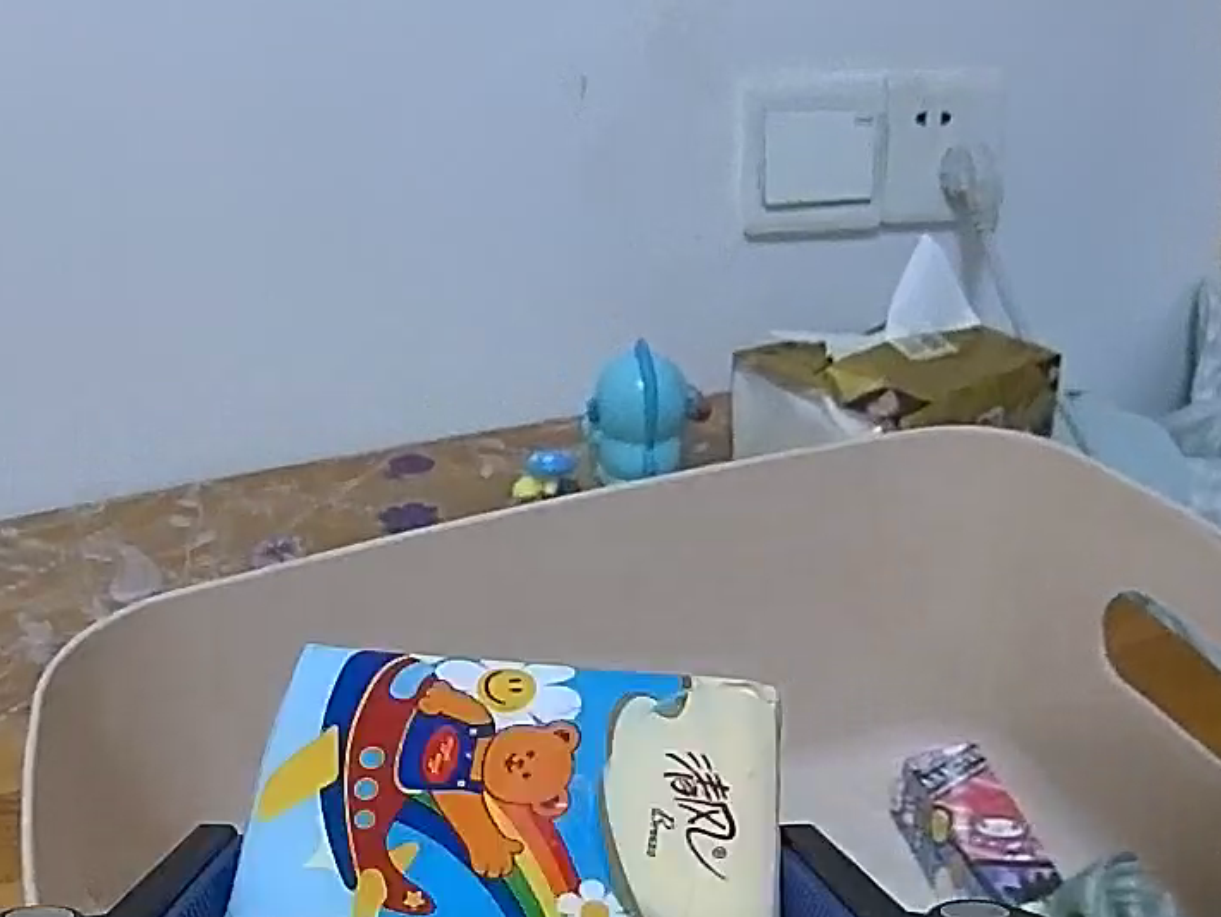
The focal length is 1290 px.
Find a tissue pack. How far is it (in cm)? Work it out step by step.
Position in the image: (478, 850)
Endpoints: (247, 829), (776, 876)
Apparent span = sqrt((776 - 247)**2 + (876 - 829)**2) = 531 px
True span ~ 5.9 cm
Depth = focal length * true span / apparent span = 1290 * 5.9 / 531 = 14.3 cm
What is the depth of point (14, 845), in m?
0.407
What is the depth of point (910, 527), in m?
0.387
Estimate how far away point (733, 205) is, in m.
0.669
